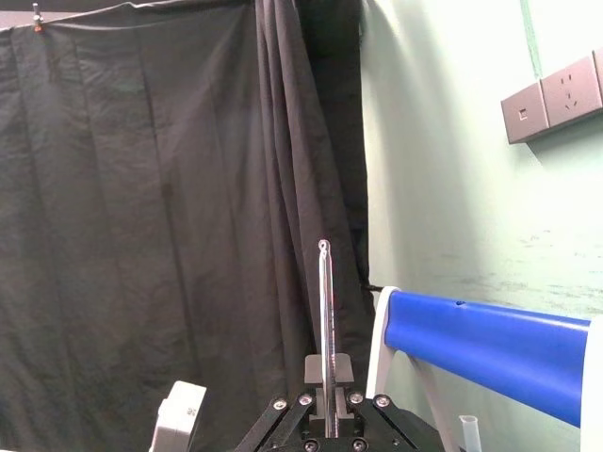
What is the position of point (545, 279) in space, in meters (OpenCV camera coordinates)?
(0.459, 0.090, 0.704)

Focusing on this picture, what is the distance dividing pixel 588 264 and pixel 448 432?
38.2 centimetres

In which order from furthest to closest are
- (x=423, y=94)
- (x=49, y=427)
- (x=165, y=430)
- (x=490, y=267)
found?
1. (x=49, y=427)
2. (x=423, y=94)
3. (x=490, y=267)
4. (x=165, y=430)

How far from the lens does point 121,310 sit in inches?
44.25

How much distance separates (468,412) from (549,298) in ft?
1.378

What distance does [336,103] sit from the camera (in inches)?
46.98

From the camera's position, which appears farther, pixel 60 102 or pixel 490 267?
pixel 60 102

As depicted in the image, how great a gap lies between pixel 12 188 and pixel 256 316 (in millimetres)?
849

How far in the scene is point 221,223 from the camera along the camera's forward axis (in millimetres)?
1157

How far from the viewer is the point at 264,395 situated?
1.100 metres

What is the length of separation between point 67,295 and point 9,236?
250 mm

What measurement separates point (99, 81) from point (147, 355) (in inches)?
34.01

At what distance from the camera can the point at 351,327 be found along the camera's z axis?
87.9 centimetres

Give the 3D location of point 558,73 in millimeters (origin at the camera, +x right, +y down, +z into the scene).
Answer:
(405, -253, 588)

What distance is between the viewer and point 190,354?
1129mm

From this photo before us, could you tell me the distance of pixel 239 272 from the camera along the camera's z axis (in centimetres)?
114.9

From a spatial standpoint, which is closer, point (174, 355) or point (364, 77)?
point (174, 355)

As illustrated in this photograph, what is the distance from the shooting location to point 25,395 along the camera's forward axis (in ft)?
3.605

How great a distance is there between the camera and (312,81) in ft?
3.100

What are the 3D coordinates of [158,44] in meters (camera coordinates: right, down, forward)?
(-0.464, -0.595, 1.167)

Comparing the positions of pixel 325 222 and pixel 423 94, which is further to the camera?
pixel 423 94

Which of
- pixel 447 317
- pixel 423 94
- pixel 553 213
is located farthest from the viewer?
pixel 423 94

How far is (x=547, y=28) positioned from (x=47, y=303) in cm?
140.9
